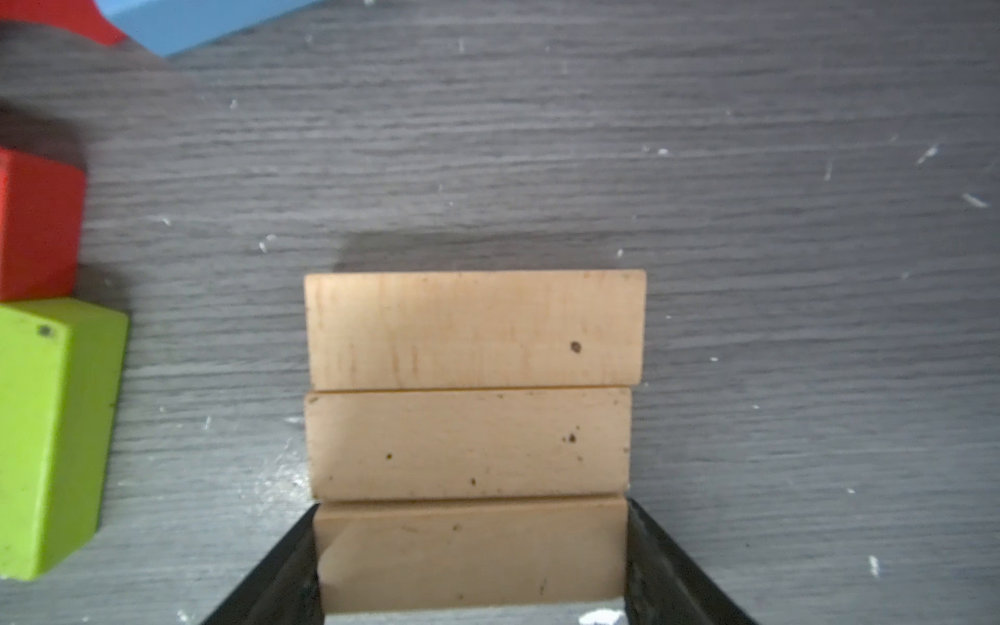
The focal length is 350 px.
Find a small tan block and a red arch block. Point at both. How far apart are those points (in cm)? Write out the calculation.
Small tan block: at (456, 554), depth ≈ 7.9 cm
Red arch block: at (91, 22), depth ≈ 7.3 cm
Offset in the image plane ≈ 13.2 cm
Depth offset = 7.9 - 7.3 = 0.6 cm
Total distance = sqrt(offset in the image plane^2 + depth offset^2) = sqrt(13.2^2 + 0.6^2) = 13.2 cm
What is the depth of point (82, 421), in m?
0.086
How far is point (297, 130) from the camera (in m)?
0.084
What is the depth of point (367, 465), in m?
0.077
